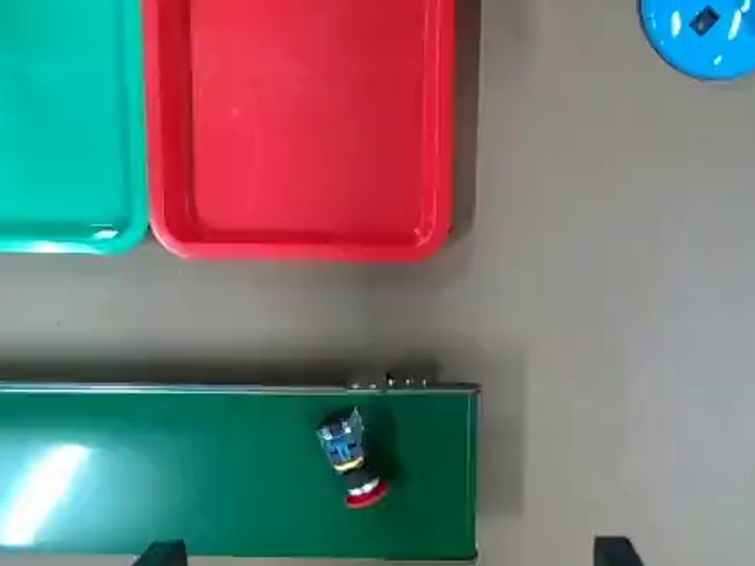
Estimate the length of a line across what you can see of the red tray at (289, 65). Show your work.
True size ≈ 26.0 cm
Edges: (146, 65), (453, 65)
Apparent size = 453 - 146 = 307 px
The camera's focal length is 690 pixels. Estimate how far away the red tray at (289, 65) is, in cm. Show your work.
Depth = focal length × true size / apparent size = 690 × 26.0 / 307 = 58.4 cm
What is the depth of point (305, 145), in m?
0.62
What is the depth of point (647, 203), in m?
0.63
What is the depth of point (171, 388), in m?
0.59
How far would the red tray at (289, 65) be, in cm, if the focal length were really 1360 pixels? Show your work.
Depth = focal length × true size / apparent size = 1360 × 26.0 / 307 = 115.2 cm
